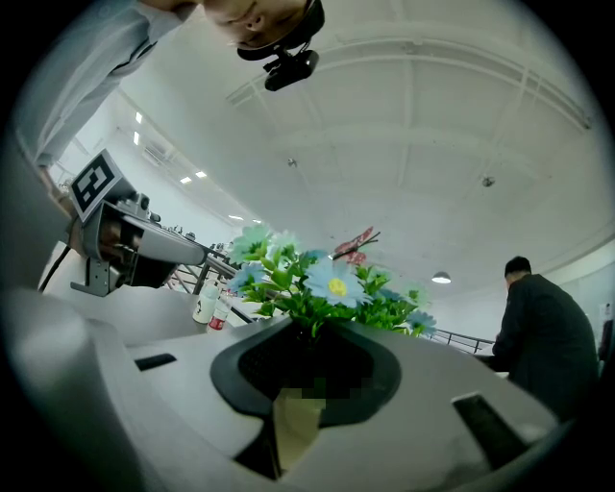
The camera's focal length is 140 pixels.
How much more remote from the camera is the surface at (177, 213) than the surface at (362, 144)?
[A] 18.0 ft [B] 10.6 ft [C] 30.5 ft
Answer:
[B]
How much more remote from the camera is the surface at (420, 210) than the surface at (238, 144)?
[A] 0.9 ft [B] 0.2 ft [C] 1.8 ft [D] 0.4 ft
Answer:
[C]
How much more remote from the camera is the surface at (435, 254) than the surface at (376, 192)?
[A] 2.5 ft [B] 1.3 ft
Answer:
[A]
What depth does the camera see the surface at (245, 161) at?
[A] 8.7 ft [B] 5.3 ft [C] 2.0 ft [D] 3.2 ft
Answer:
[A]
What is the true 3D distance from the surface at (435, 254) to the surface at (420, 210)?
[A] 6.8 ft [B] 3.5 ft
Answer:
[A]
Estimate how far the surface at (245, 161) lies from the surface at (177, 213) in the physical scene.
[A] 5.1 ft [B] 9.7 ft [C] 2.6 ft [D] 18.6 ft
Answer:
[D]
